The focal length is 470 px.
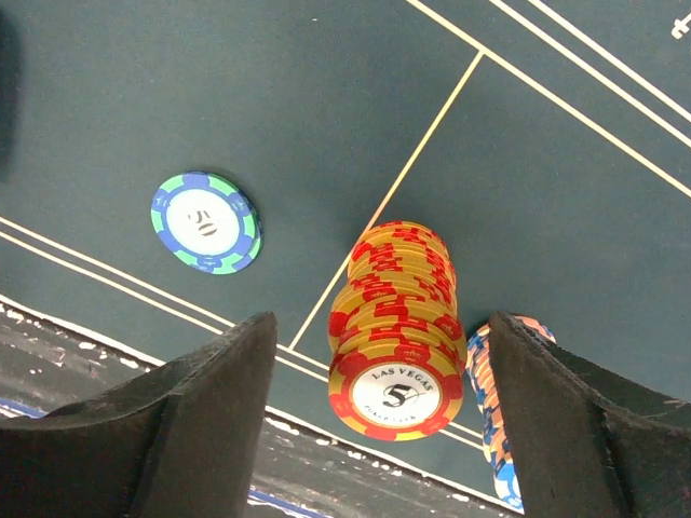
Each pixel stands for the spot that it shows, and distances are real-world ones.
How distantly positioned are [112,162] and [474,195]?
0.14 metres

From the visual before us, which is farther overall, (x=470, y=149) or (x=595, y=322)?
(x=595, y=322)

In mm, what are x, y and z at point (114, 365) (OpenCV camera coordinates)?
(-112, 52, 238)

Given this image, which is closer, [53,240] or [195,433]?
[195,433]

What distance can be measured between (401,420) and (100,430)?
3.71 inches

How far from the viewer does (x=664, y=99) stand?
0.487ft

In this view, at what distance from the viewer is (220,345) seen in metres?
0.12

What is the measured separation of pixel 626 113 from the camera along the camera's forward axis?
152 millimetres

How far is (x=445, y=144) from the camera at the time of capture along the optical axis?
165 millimetres

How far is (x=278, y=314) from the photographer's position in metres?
0.21

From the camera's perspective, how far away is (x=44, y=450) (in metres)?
0.05

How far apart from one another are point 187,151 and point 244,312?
0.07 meters

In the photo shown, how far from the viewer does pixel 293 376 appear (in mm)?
230

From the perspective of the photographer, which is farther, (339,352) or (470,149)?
(470,149)

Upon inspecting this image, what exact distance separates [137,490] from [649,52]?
17.8 cm

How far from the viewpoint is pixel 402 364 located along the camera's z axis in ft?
0.42

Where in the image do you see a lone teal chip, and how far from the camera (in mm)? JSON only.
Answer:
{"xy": [205, 222], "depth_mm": 184}

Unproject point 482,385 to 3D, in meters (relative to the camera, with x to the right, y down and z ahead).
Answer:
(0.055, 0.051, 0.185)
